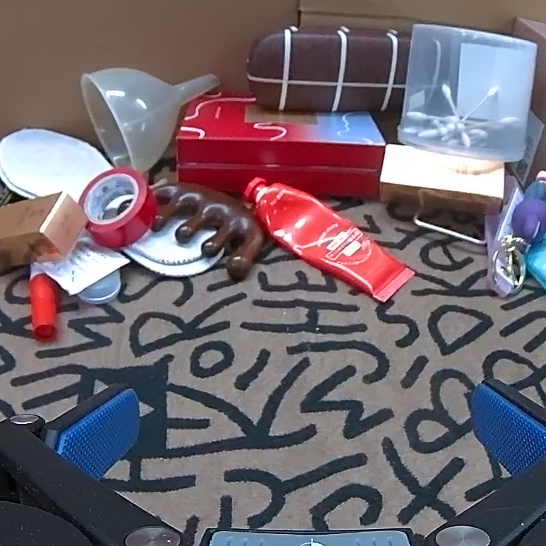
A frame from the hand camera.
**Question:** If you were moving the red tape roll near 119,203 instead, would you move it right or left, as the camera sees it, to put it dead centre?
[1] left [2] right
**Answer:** 2

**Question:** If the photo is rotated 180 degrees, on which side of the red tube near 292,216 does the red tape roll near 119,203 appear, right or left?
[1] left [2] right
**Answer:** 2

